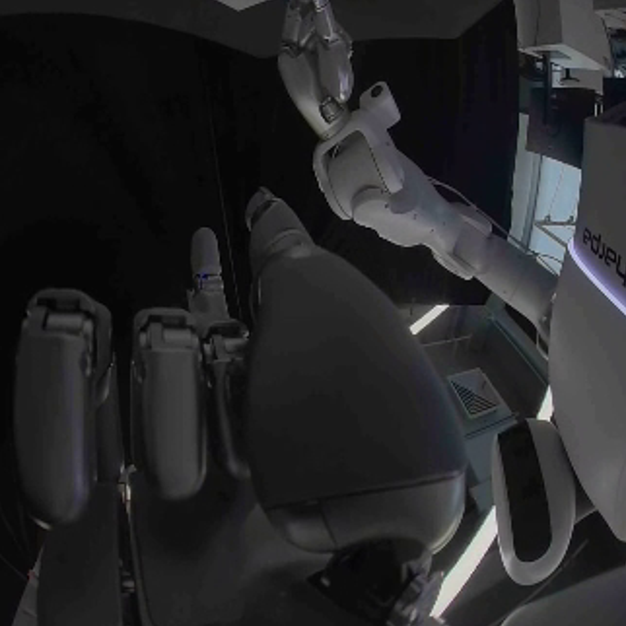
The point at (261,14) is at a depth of 1.2ft.
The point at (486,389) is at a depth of 8.4ft.
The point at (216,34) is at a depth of 1.3ft.
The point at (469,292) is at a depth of 5.2ft.
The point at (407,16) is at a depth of 1.3ft.
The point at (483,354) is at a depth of 9.4ft.
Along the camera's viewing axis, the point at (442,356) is 9.8ft out.
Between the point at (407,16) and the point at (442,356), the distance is 9.9ft.
